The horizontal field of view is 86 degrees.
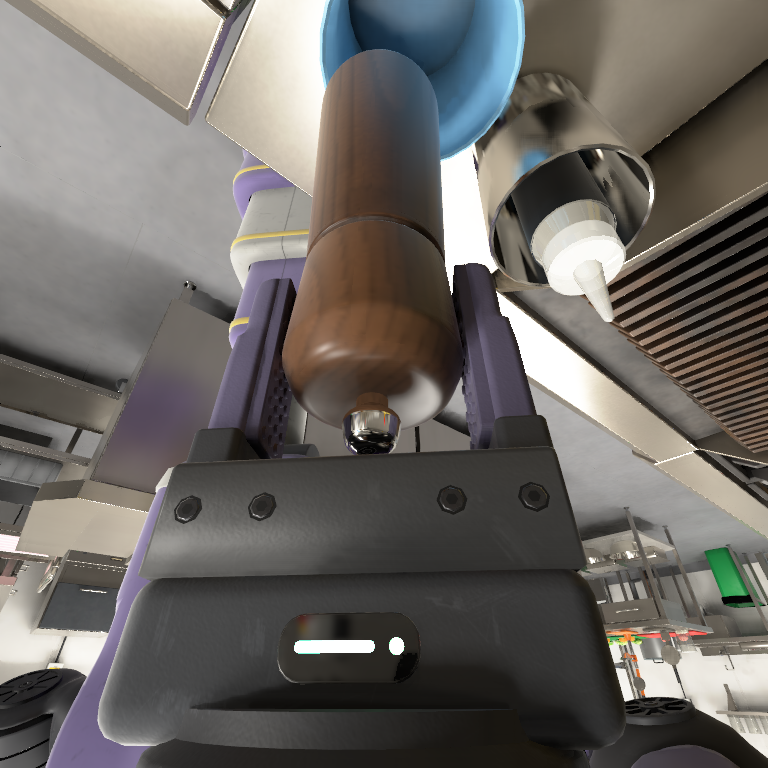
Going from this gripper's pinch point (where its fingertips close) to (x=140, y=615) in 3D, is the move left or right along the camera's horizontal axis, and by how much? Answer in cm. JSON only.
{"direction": "left", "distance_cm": 3.3}

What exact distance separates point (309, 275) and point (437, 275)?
34 millimetres

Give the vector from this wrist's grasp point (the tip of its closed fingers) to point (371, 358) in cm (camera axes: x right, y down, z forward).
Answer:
(0.0, 2.3, -3.7)

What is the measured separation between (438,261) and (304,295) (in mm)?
39

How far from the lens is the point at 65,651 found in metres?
3.309

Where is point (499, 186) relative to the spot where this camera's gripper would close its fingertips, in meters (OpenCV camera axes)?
(0.076, -0.096, 0.130)

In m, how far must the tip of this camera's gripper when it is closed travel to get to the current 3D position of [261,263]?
0.619

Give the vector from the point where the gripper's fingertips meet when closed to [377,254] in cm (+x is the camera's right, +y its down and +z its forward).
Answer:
(0.1, -0.3, -2.6)

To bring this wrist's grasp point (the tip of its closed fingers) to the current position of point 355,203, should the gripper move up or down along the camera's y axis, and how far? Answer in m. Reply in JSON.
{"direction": "up", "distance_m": 0.023}

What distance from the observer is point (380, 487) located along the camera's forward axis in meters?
0.068

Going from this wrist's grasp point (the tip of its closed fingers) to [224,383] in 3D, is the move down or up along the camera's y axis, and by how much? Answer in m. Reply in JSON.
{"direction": "down", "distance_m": 0.028}

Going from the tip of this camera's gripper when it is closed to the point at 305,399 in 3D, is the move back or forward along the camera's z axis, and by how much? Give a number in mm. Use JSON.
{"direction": "back", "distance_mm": 24}

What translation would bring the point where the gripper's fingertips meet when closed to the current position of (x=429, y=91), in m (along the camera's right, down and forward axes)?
(0.023, -0.098, 0.049)

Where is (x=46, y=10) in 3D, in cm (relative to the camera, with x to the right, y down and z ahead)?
(-22.0, -24.3, 26.6)

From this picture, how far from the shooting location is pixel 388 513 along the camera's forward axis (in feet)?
0.216

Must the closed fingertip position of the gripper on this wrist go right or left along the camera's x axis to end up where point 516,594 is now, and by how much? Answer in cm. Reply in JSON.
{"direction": "right", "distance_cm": 2.1}

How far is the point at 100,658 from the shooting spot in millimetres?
353

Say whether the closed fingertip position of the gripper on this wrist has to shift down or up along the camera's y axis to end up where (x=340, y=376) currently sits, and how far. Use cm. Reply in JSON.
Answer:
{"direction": "down", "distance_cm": 2.7}

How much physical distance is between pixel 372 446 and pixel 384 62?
163 mm

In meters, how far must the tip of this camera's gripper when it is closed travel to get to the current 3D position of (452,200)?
0.303
